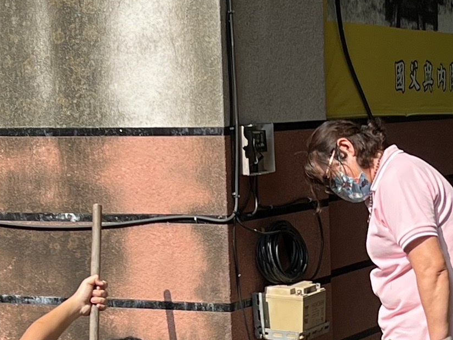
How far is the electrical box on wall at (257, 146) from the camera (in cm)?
499.6
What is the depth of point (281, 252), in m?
5.250
